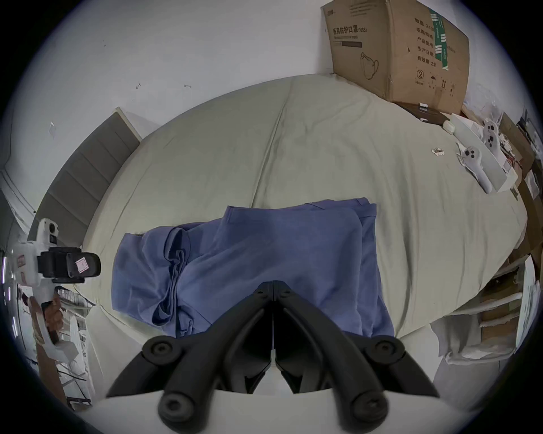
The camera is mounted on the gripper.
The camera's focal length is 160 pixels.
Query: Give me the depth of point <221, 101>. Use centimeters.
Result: 68.7 cm
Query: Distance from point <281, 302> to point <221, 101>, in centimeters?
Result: 94.1 cm
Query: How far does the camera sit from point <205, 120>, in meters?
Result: 0.553 m
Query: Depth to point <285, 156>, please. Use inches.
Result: 11.5 in
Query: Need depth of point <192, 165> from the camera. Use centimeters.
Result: 36.5 cm
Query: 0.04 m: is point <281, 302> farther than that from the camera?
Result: Yes
